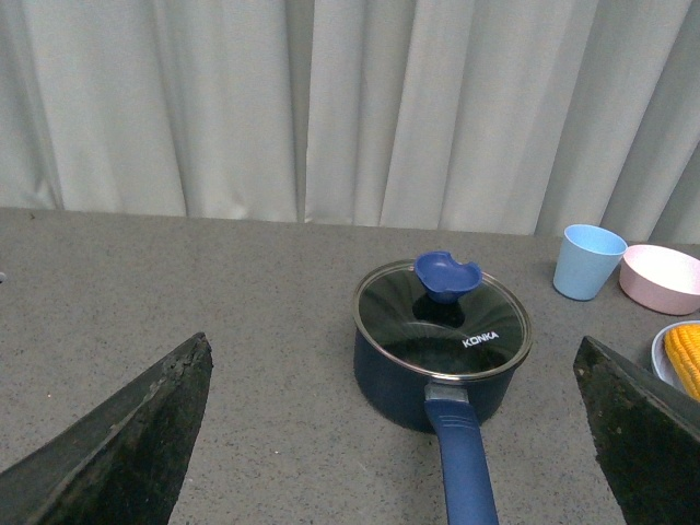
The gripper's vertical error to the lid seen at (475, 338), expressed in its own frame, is 0.189 metres down.
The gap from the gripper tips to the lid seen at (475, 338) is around 0.322 metres.
